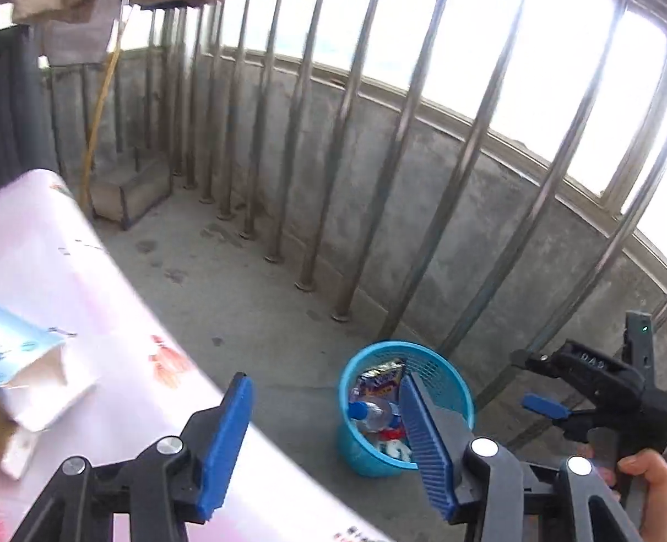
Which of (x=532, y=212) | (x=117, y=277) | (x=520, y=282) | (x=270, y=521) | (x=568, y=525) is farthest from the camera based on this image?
(x=520, y=282)

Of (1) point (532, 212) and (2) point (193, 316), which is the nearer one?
(1) point (532, 212)

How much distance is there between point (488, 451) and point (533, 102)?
63.9cm

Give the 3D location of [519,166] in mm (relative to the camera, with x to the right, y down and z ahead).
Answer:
(385, -225, 604)

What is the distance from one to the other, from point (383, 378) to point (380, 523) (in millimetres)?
322

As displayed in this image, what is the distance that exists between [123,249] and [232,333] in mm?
523

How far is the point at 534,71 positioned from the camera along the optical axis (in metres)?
0.438

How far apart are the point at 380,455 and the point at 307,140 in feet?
2.670

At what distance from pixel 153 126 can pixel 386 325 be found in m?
1.432

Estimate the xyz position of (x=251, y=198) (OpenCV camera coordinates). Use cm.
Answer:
(-27.1, -24.6, 108.9)

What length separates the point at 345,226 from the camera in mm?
980

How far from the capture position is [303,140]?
3.035 feet

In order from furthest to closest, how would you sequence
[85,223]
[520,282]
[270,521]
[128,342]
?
[520,282] → [85,223] → [128,342] → [270,521]

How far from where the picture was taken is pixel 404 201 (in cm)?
82.1

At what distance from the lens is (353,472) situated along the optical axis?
63.6cm

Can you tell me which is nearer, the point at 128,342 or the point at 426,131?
the point at 128,342

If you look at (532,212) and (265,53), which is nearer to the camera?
(532,212)

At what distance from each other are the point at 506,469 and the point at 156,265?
1.091 m

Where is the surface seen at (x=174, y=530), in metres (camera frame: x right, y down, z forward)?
(-0.030, 0.048, 0.044)

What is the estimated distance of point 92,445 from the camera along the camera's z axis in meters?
0.164

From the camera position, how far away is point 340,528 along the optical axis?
6.88 inches

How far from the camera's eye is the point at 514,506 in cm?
4.8

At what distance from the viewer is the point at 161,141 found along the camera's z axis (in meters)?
1.417
